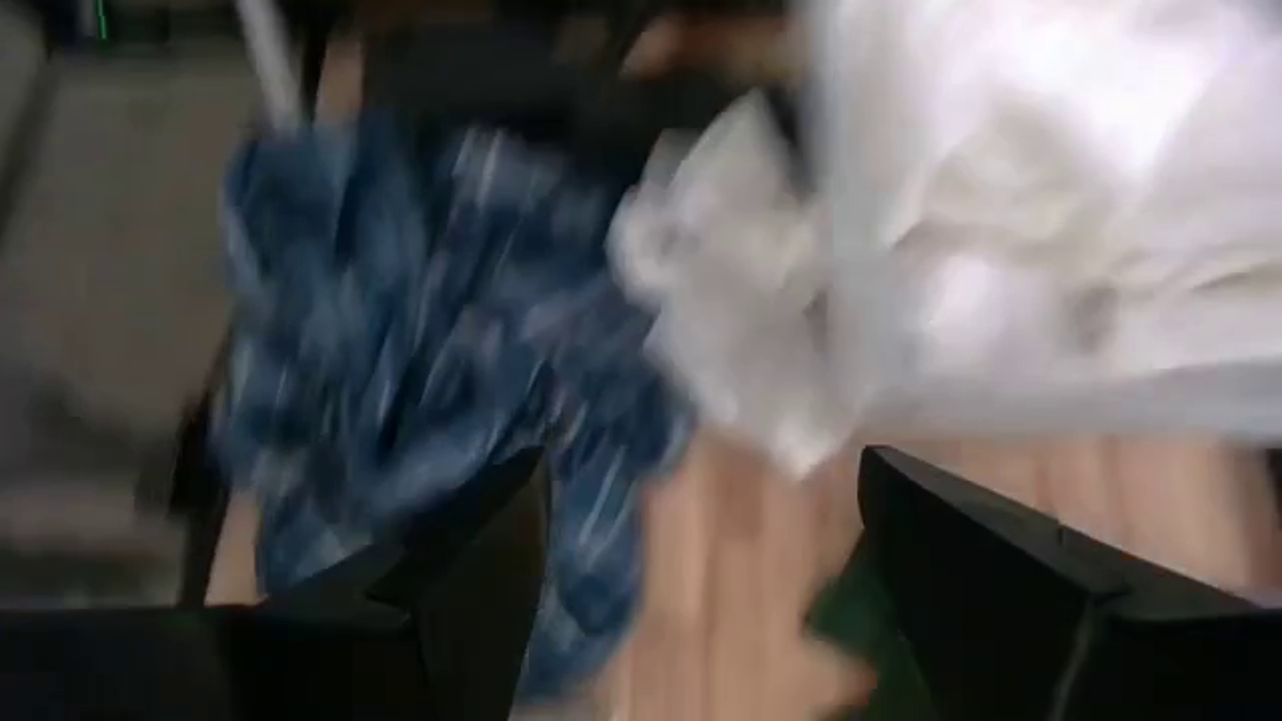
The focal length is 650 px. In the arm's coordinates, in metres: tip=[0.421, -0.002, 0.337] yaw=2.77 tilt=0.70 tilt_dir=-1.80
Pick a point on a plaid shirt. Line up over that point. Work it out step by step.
Plaid shirt: pixel (443, 331)
Going straight down, the gripper lands at: (717, 559)
Offset right in the image ~ -0.156 m
Offset up in the image ~ 0.125 m
Image right, in the arm's axes = (cos(yaw), sin(yaw)) = (cos(2.77), sin(2.77)) = (-0.932, 0.363)
Image up, in the arm's axes = (-sin(yaw), cos(yaw)) = (-0.363, -0.932)
Move = offset right * image right + offset up * image up = -0.156 * (-0.932, 0.363) + 0.125 * (-0.363, -0.932) = (0.100, -0.173) m
Goal = tip + move = (0.421, -0.002) + (0.100, -0.173) = (0.521, -0.175) m
Distance to move = sqrt(0.100**2 + (-0.173)**2) = 0.200 m
Lined up already (within 0.02 m)? 0.200 >= 0.02, so no
